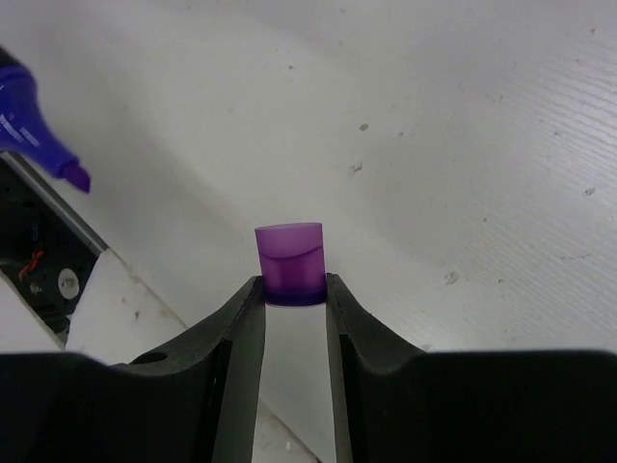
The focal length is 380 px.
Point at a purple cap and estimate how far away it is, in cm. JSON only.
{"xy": [290, 248], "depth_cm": 14.0}
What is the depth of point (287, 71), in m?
0.264
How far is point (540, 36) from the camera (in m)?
0.201
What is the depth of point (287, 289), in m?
0.140
